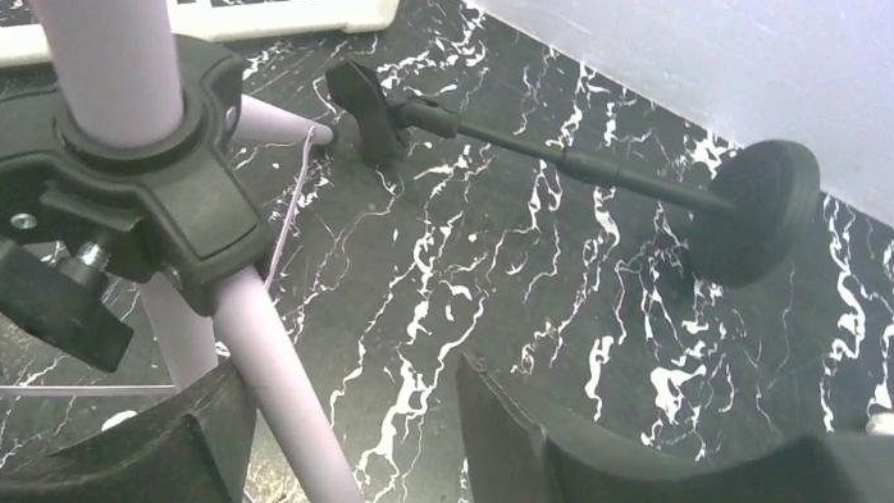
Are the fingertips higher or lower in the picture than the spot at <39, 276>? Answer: In the picture, the fingertips appear lower than the spot at <39, 276>.
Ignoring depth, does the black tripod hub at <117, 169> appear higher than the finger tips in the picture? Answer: Yes.
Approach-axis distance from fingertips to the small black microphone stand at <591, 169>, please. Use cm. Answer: It's 24 centimetres.
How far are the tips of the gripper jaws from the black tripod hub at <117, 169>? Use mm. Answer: 73 millimetres in a straight line.
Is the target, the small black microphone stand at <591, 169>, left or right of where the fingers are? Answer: That's right.
